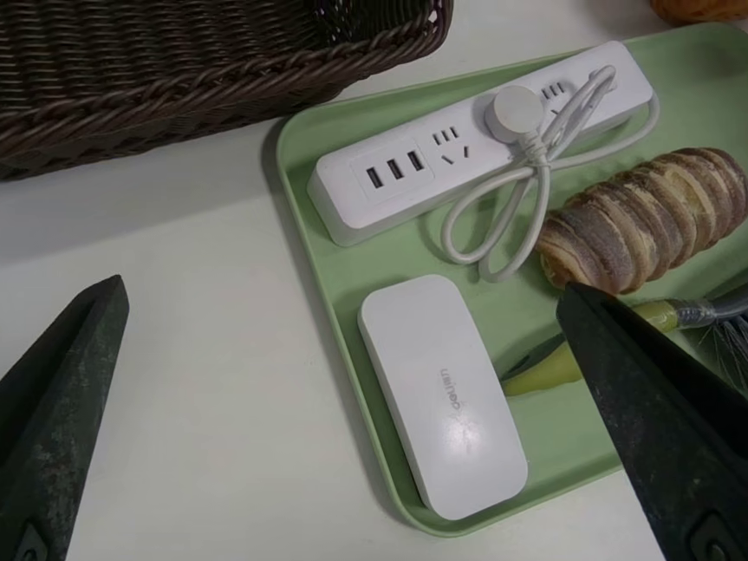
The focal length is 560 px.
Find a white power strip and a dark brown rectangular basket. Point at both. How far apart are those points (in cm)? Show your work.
White power strip: pixel (392, 176), depth ≈ 32.4 cm
Dark brown rectangular basket: pixel (10, 89), depth ≈ 32.4 cm
Gap in the image plane ≈ 22.9 cm
Depth gap = 32.4 − 32.4 = 0.0 cm
Straight-line distance = √(gap in the image plane² + depth gap²) = √(22.9² + 0.0²) = 22.9 cm
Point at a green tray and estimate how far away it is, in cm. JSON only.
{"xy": [727, 111], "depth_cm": 40.8}
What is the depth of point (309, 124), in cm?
35.1
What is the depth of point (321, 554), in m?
0.304
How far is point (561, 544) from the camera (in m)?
0.322
